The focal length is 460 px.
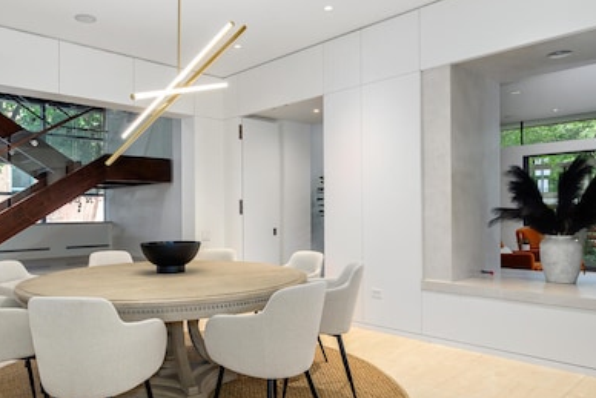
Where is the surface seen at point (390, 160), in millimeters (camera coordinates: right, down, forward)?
(863, -368, 4618)

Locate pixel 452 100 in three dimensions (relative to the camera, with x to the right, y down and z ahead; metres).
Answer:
(1.32, -0.86, 4.28)

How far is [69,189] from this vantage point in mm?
6871

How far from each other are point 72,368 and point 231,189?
4386 mm

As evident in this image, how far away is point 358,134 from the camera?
15.9 feet

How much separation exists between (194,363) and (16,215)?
4769 millimetres

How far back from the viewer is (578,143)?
26.5 feet

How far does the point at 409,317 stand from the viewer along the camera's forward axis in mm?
4442

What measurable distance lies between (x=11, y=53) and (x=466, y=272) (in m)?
4.79

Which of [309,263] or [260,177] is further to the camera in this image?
[260,177]

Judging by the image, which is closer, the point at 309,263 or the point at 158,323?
the point at 158,323

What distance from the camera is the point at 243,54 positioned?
5.37 meters

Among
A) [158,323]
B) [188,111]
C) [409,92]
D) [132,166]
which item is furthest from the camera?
[132,166]

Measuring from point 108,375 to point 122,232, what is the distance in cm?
750

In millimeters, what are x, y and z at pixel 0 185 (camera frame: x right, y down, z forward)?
(-4563, -214, 6587)

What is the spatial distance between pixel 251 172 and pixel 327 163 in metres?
1.33

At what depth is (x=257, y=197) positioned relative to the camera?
6129 millimetres

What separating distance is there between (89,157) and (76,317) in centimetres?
605

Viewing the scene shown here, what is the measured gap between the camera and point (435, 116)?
14.3 feet

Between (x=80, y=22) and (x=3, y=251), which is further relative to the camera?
(x=3, y=251)

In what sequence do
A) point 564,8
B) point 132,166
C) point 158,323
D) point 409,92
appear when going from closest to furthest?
1. point 158,323
2. point 564,8
3. point 409,92
4. point 132,166

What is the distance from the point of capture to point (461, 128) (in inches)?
174

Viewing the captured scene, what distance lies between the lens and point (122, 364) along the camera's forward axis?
1885 mm
